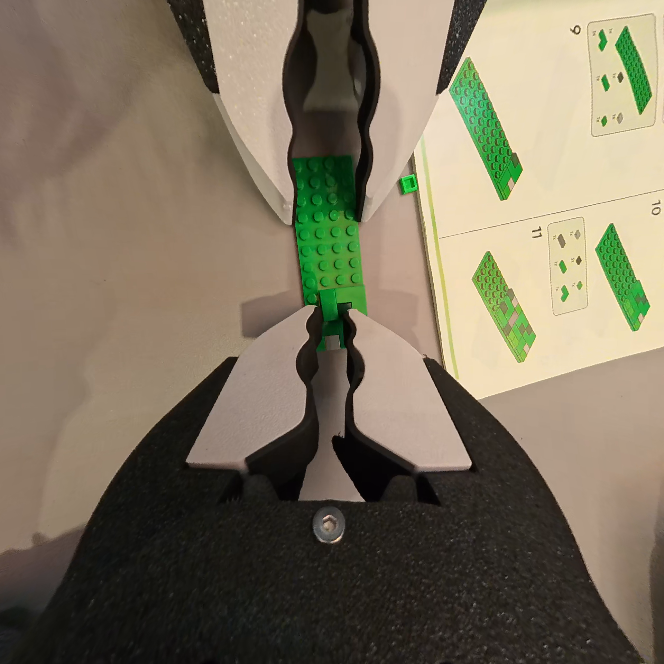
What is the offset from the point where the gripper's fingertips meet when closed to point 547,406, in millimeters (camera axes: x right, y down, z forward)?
(140, 58, 38)

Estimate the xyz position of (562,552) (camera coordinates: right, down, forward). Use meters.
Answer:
(0.041, 0.039, 0.050)

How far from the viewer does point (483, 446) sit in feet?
0.219

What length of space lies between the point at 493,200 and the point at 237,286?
14.7 cm

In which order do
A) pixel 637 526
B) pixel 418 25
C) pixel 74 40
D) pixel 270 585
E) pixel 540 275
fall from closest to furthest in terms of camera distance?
pixel 270 585 < pixel 418 25 < pixel 74 40 < pixel 540 275 < pixel 637 526

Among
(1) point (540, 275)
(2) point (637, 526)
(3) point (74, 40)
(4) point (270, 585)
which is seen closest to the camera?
(4) point (270, 585)

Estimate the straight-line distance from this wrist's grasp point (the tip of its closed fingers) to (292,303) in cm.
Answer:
2.3

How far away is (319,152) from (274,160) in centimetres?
4.2

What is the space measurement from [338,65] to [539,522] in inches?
7.40

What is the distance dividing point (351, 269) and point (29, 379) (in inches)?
6.66

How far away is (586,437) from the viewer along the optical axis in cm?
18.9

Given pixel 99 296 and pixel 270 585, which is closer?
pixel 270 585

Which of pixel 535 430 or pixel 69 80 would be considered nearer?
pixel 69 80

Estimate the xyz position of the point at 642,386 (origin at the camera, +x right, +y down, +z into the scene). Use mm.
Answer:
(210, 37, 188)

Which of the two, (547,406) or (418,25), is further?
(547,406)

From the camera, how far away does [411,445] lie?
2.63 inches

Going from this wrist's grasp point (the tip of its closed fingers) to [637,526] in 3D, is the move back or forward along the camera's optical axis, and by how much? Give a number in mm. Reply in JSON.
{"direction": "forward", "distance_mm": 64}

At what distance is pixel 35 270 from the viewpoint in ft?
0.428

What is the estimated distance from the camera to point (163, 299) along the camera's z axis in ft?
0.460

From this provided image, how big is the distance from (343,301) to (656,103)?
8.27 inches

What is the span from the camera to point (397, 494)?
0.057 m

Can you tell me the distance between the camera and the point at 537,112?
0.489ft

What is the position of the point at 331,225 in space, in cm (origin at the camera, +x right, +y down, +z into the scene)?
(0.0, -5.5, 14.3)

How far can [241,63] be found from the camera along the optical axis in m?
0.086

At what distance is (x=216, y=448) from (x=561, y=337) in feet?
0.662

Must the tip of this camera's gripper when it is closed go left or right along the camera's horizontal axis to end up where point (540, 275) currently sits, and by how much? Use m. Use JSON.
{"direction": "right", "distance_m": 0.123}

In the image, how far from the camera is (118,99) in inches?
4.92
